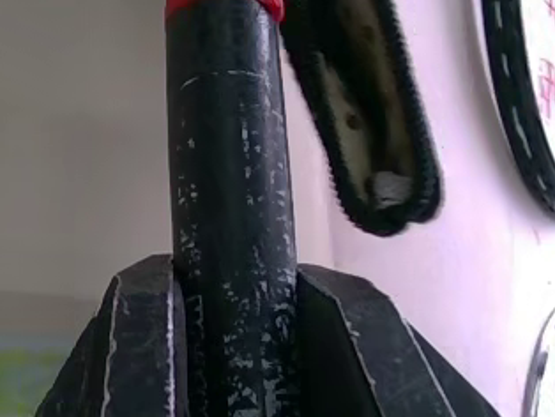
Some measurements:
<question>Say which is nearer to the lens: point (502, 181) or point (274, 214).</question>
<answer>point (274, 214)</answer>
<question>Tell me how far into the scene point (292, 409) sits, measured from the camera. (in mm) A rough figure will do. Digits only.</question>
<answer>80</answer>
<question>Please report the distance between the lens and point (281, 122). (in mm) A rough figure will do. Digits only.</question>
<answer>102</answer>
<question>As seen in the photo, which lies farther from the camera: point (177, 264) or point (370, 147)?</question>
<answer>point (370, 147)</answer>
<question>So how far is point (274, 214) from point (281, 122), in mm? A rough figure will do. Digits only.</question>
<answer>16</answer>
<question>What depth would a depth sensor at the camera report for point (439, 391), in mm? A rough figure will do. Digits only.</question>
<answer>68</answer>
<question>Point (502, 181) from point (370, 147), distance, in mm? A rough figure will do. Digits only.</question>
<answer>266</answer>
